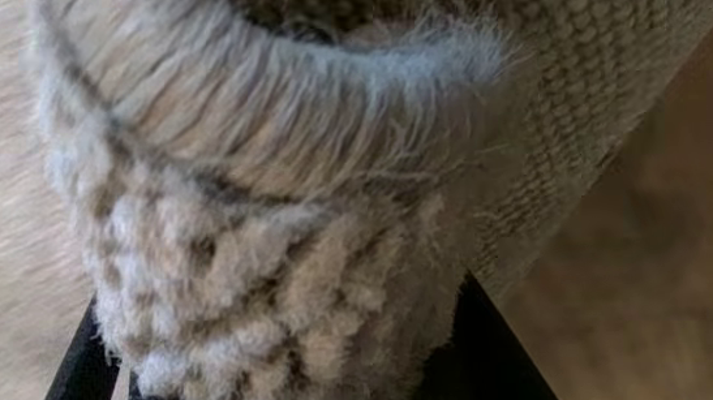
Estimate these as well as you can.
**Where along the depth axis is point (700, 375), counting from the camera?**
around 0.277 m

**What is the depth value of point (39, 326)?**
around 0.362 m

**If you measured straight from point (664, 271) to point (8, 164) with a ruler, what would you get?**
around 0.229 m

**Is point (709, 358) farther from the camera than point (682, 127), or is it the other way around?**
point (709, 358)

**Using depth, how far is point (687, 356) from point (709, 358)?**
around 0.006 m

**Is it point (664, 271) or point (8, 164) that's farther from the camera?**
point (8, 164)

